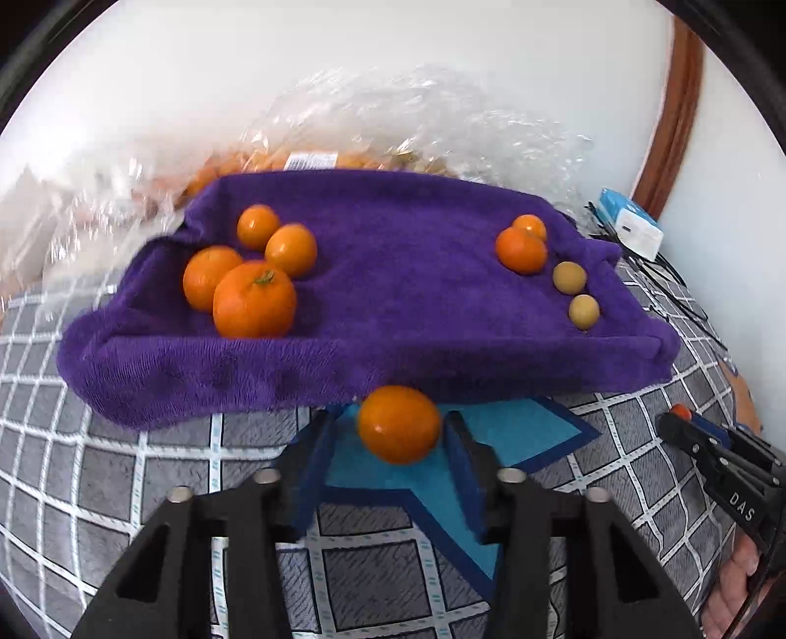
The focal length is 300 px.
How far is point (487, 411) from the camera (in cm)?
13.8
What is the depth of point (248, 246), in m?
0.183
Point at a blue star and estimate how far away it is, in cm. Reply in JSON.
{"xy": [511, 432], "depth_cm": 13.1}
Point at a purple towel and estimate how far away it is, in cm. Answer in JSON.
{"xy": [393, 285], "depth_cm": 18.3}
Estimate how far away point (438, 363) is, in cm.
11.7
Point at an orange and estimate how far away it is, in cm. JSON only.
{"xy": [398, 423], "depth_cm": 10.1}
